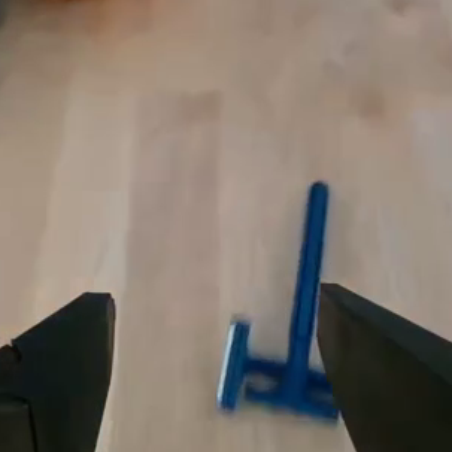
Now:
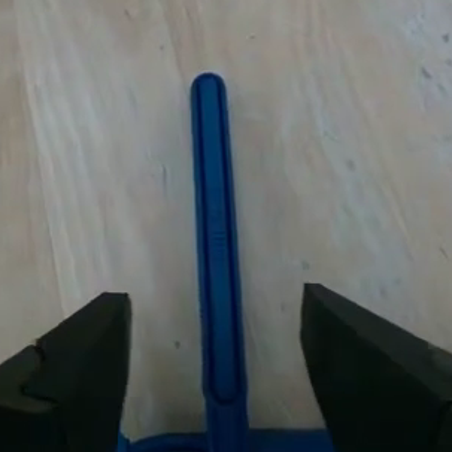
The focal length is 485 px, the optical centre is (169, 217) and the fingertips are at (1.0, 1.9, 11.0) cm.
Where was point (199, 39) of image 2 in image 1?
[319, 162]
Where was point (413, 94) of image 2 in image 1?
[437, 216]
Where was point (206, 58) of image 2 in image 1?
[321, 173]
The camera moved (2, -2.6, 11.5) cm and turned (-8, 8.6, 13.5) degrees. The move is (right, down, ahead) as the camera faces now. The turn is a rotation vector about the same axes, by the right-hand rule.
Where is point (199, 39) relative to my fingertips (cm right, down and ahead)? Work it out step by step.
Same point in image 1: (319, 162)
Lens distortion: small
Without the rotation = (319, 162) rotated by (8, -8.6, -13.5) degrees = (221, 70)
Disparity in y = 70 - 39 = 31 px
Pixels from centre = 70 - 217 = -147 px
Depth = (focal length · move down - pixels from centre · move ahead) / disparity = (485 · (-2.6) - (-147) · 11.5) / 31 = (-1261 - (-1690.5)) / 31 = 429.5 / 31 = 13.9 cm
Right of the camera = (x - centre x) · depth / focal length = (199 - 169) · 13.9 / 485 = 0.9 cm
Down from the camera = (y - centre y) · depth / focal length = (39 - 217) · 13.9 / 485 = -5.1 cm
Offset = (right, down, depth) - fingertips = (0.9, -5.1, 13.9) - (1.0, 1.9, 11.0) = (-0.1, -7.0, 2.9) cm
Between the fingers? no
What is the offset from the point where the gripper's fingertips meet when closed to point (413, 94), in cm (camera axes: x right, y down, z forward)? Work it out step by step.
Same point in image 1: (437, 216)
Lens distortion: small
Without the rotation = (437, 216) rotated by (8, -8.6, -13.5) degrees = (338, 99)
Disparity in x = 338 - 413 = -75 px
Pixels from centre = 338 - 169 = 169 px
Depth = (focal length · move right - pixels from centre · move ahead) / disparity = (485 · 2 - 169 · 11.5) / (-75) = (970 - 1943.5) / (-75) = -973.5 / (-75) = 13.0 cm
Right of the camera = (x - centre x) · depth / focal length = (413 - 169) · 13.0 / 485 = 6.5 cm
Down from the camera = (y - centre y) · depth / focal length = (94 - 217) · 13.0 / 485 = -3.3 cm
Offset = (right, down, depth) - fingertips = (6.5, -3.3, 13.0) - (1.0, 1.9, 11.0) = (5.5, -5.2, 2.0) cm
Between the fingers? no
